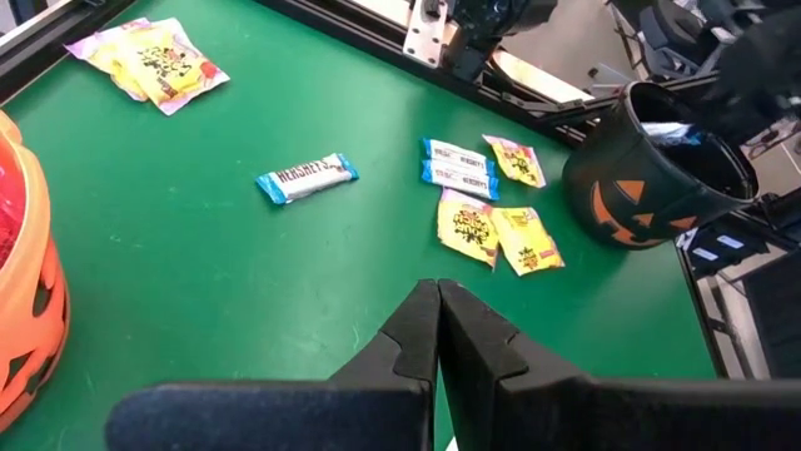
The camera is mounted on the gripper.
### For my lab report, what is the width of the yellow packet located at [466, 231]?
I'd say 2.7 in.

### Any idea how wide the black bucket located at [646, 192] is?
I'd say 5.6 in.

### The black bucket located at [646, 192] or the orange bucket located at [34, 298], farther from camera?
The black bucket sits farther back.

